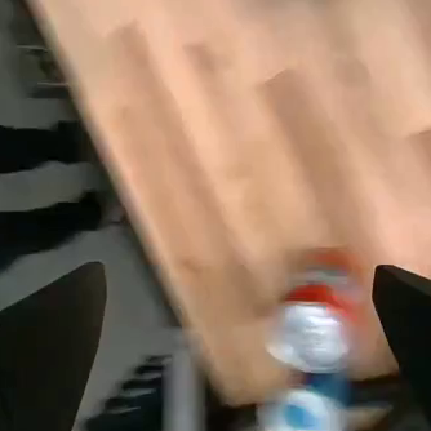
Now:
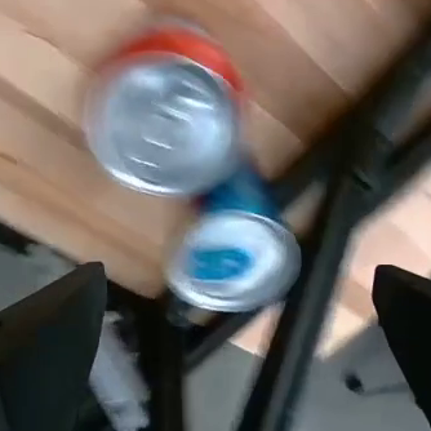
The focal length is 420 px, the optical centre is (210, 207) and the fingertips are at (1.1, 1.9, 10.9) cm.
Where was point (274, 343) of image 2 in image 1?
out of view
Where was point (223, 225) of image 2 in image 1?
[314, 397]
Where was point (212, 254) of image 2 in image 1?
[299, 408]
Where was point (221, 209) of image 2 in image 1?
[317, 389]
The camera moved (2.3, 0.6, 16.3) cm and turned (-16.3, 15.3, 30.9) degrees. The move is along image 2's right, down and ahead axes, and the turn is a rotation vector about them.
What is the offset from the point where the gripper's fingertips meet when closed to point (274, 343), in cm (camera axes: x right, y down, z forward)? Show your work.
Same point in image 1: out of view, so can't triangulate
Estimated depth ≈ 21.5 cm
Right of the camera = (x - centre x) · depth / focal length = (274 - 210) · 21.5 / 420 = 3.3 cm
Down from the camera = (y - centre y) · depth / focal length = (343 - 207) · 21.5 / 420 = 7.0 cm
Offset = (right, down, depth) - fingertips = (3.3, 7.0, 21.5) - (1.1, 1.9, 10.9) = (2.2, 5.1, 10.6) cm
Between the fingers? no
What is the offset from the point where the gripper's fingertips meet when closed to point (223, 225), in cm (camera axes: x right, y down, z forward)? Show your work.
Same point in image 1: (314, 397)
Lens distortion: small, but the parallax is too slight for a reliable depth
Estimated depth ≈ 16.1 cm
Right of the camera = (x - centre x) · depth / focal length = (223 - 210) · 16.1 / 420 = 0.5 cm
Down from the camera = (y - centre y) · depth / focal length = (225 - 207) · 16.1 / 420 = 0.7 cm
Offset = (right, down, depth) - fingertips = (0.5, 0.7, 16.1) - (1.1, 1.9, 10.9) = (-0.6, -1.2, 5.2) cm
Between the fingers? no
